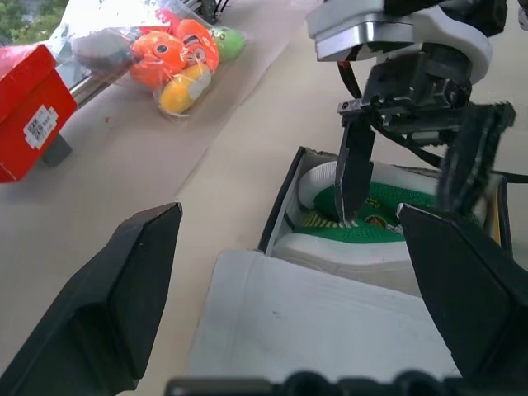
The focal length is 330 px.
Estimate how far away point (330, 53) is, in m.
0.171
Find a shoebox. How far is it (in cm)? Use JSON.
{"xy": [37, 103], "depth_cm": 36.2}
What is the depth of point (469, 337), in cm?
7.0
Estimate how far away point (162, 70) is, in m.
0.446
